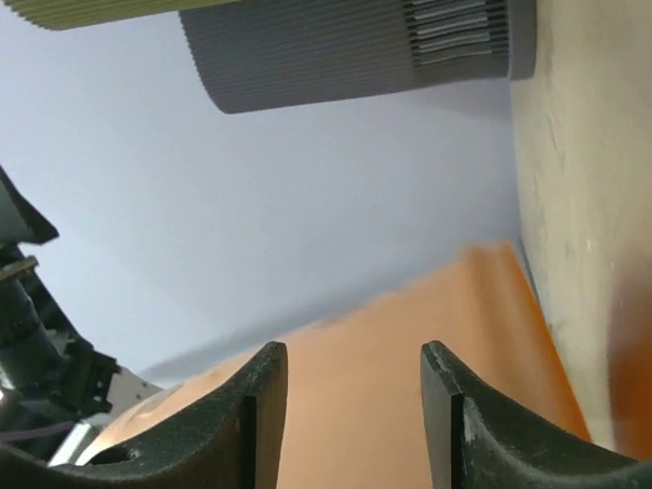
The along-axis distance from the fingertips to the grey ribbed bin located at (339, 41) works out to 38 cm.
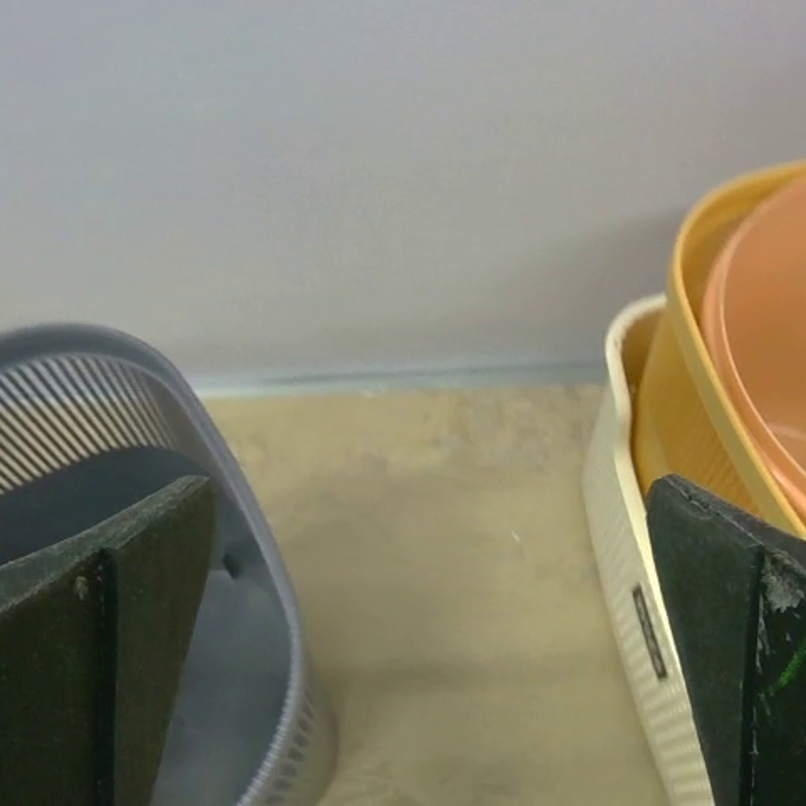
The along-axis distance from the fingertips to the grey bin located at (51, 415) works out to 15 cm.
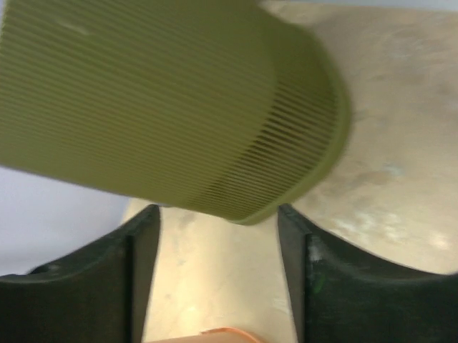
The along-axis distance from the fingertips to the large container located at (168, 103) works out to 11 cm.
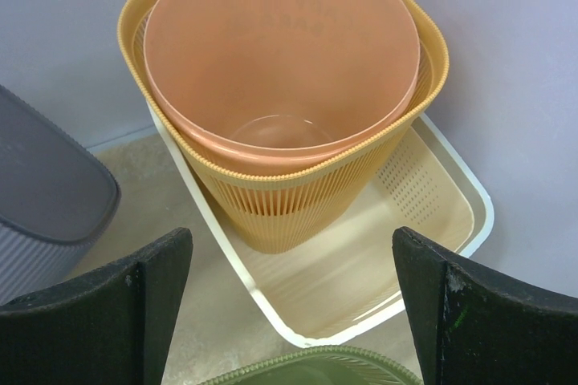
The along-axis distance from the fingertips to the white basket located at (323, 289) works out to 13 cm.
